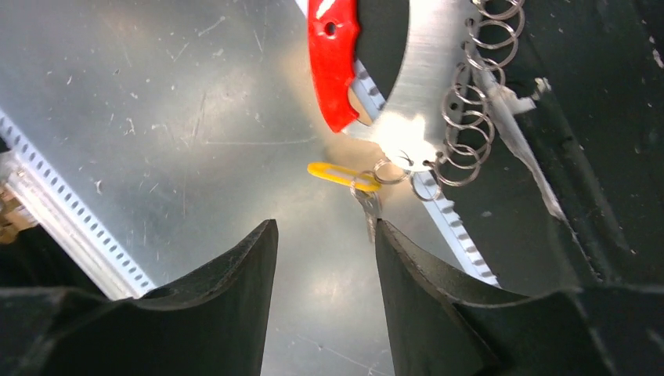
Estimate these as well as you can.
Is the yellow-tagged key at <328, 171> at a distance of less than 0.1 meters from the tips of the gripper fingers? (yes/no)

Yes.

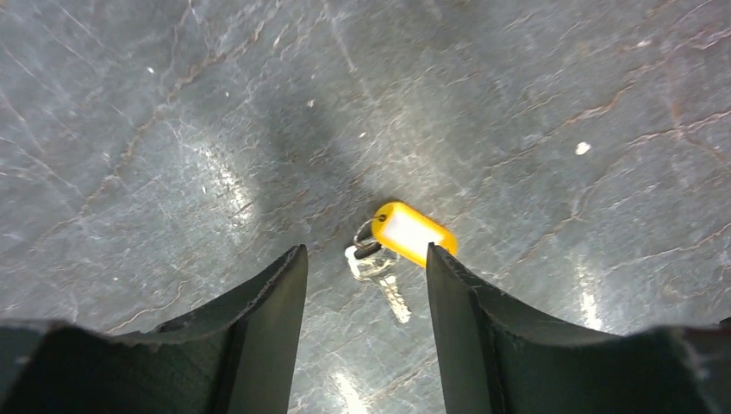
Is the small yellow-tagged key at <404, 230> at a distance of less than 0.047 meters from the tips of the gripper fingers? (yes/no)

Yes.

